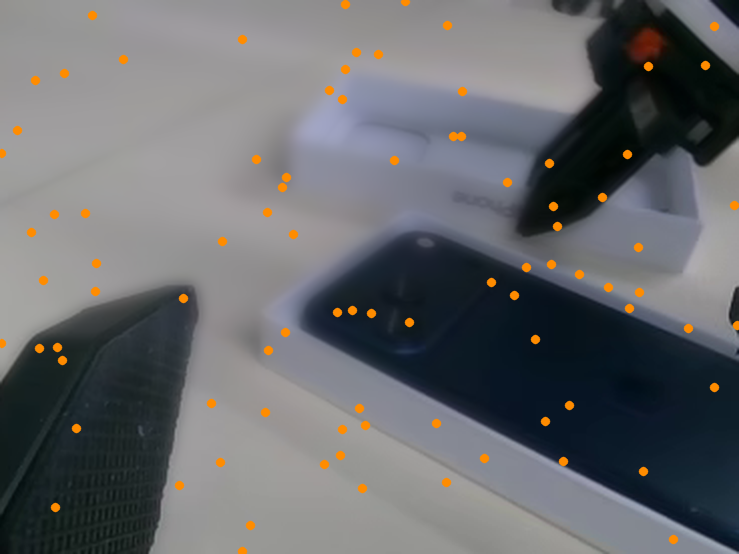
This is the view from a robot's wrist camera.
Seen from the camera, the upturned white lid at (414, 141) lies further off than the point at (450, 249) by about 108 millimeters.
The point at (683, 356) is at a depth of 248 millimeters.
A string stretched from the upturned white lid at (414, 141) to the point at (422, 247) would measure 123 millimeters.
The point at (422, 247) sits 284 millimeters from the camera.
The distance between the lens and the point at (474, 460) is 220 millimeters.
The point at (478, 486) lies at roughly 222 millimeters from the camera.
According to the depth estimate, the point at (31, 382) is 72 millimeters from the camera.
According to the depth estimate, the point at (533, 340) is 249 millimeters from the camera.
